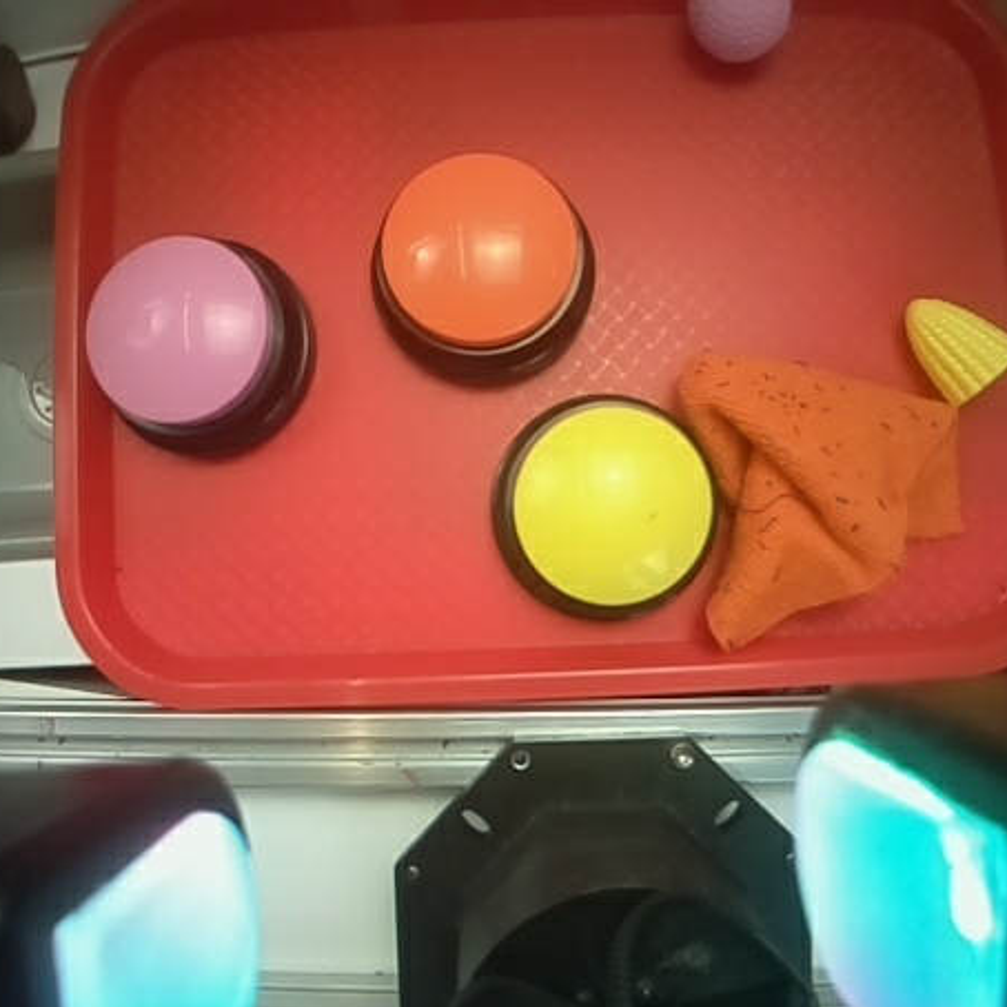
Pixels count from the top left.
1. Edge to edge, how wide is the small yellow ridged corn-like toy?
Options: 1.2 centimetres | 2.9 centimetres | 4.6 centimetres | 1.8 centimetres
2.9 centimetres
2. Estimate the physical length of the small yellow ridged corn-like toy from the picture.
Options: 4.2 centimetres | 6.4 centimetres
4.2 centimetres
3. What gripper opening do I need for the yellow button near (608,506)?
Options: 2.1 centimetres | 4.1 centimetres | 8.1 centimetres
8.1 centimetres
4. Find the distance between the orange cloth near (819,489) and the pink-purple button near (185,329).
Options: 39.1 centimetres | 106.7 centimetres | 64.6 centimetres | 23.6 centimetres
23.6 centimetres
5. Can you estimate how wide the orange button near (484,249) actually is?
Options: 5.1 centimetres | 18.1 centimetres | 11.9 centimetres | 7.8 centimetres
7.8 centimetres
